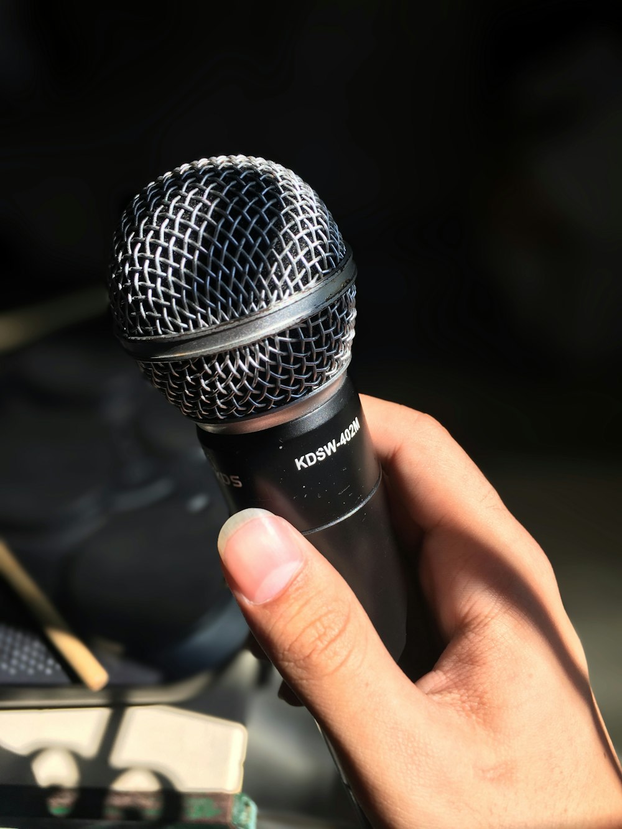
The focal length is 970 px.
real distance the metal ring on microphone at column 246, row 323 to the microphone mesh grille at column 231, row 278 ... 1 cm
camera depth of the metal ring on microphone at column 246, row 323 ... 20 cm
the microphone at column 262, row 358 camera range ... 20 cm
